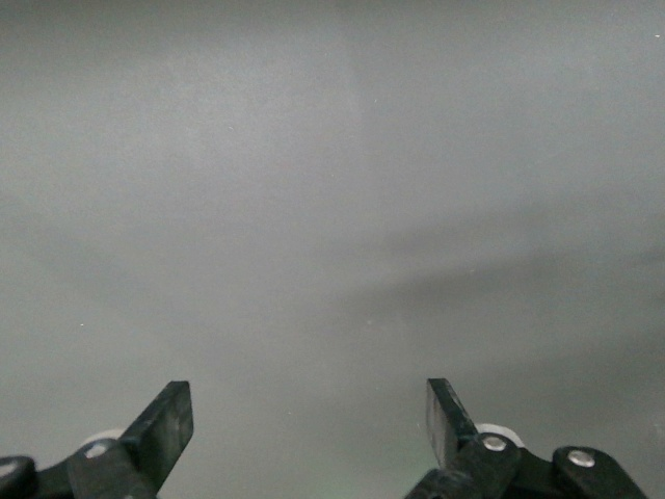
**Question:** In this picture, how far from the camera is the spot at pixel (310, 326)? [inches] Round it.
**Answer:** Somewhere near 22 in.

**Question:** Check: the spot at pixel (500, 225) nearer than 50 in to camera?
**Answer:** yes

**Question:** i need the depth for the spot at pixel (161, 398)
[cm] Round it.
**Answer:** About 13 cm.

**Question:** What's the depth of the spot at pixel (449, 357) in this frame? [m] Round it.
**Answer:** Roughly 0.58 m from the viewpoint.

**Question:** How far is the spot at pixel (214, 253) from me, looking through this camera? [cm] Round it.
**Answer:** Estimated at 54 cm.

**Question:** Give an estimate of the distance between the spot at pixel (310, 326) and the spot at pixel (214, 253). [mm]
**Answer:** About 164 mm, straight-line.

